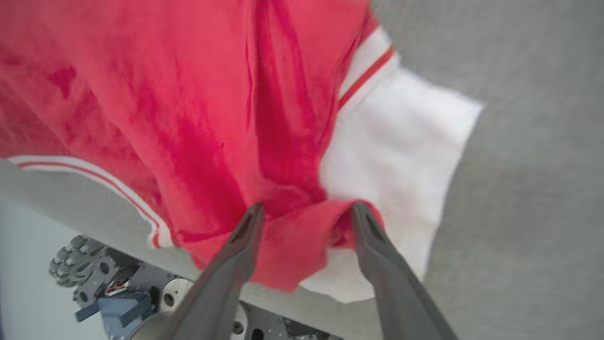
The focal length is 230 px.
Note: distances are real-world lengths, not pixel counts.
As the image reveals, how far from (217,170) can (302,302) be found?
0.093m

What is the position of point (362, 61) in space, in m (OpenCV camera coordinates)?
(0.027, -0.047, 0.101)

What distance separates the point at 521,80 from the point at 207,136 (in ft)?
0.476

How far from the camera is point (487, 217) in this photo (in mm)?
100

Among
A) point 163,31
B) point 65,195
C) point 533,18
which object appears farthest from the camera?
point 65,195

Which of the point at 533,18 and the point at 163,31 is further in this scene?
the point at 163,31

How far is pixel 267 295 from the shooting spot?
0.478 ft

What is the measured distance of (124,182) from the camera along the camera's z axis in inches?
5.74

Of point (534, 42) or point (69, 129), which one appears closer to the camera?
point (534, 42)

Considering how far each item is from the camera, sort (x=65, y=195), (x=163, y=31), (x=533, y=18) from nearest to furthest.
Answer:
(x=533, y=18) → (x=163, y=31) → (x=65, y=195)

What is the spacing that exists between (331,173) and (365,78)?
0.047 m

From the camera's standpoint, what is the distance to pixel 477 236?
0.103 metres

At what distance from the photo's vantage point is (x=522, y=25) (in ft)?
0.273

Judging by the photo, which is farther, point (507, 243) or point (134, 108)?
point (134, 108)

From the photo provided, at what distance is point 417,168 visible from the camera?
10.5 centimetres

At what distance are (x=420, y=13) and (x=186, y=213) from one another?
14.8 centimetres

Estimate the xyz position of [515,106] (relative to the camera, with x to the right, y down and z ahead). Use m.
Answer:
(0.086, -0.025, 0.090)

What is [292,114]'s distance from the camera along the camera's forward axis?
111 millimetres

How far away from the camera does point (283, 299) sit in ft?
0.469

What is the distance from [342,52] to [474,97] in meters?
0.058

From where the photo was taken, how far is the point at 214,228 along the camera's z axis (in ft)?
0.425

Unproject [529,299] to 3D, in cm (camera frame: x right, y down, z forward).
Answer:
(10.5, 6.0, 10.1)

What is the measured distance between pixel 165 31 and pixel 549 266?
0.216 metres
